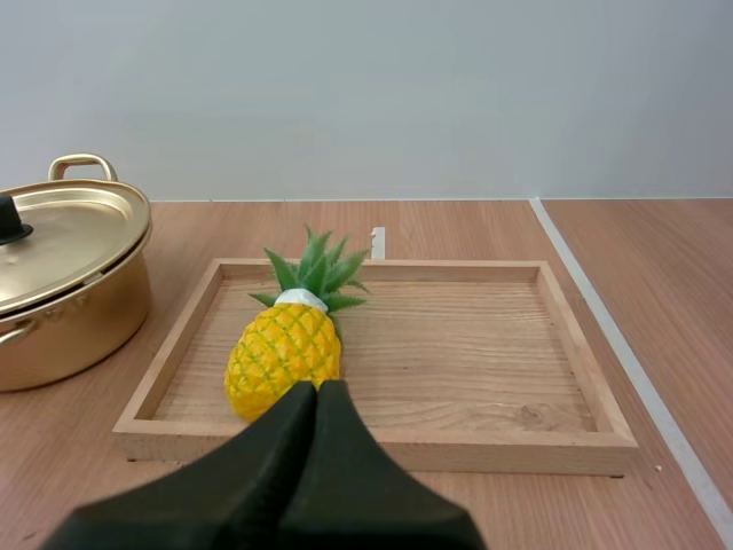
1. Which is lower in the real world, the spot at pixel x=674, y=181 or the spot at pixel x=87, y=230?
the spot at pixel x=674, y=181
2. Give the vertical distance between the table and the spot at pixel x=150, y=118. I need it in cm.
about 9.2 cm
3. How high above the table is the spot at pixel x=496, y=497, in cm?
about 0.0 cm
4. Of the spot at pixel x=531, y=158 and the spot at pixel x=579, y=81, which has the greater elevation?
the spot at pixel x=579, y=81
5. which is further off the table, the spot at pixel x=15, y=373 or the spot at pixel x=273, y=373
the spot at pixel x=273, y=373
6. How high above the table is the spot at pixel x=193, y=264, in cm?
about 0.0 cm
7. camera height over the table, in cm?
about 21.5 cm
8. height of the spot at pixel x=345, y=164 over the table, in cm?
about 4.1 cm
